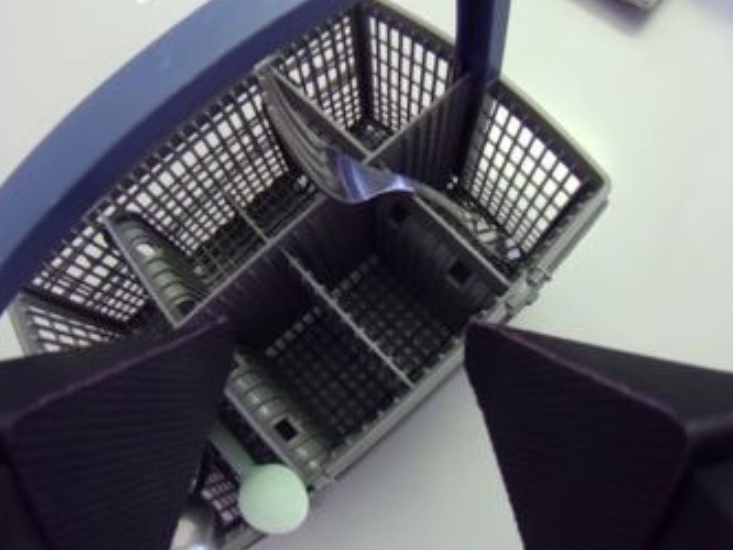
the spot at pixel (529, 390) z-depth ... 0.089 m
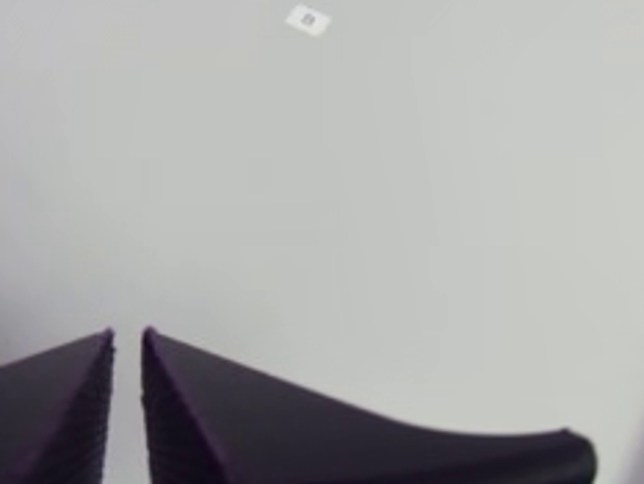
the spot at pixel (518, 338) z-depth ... 0.234 m
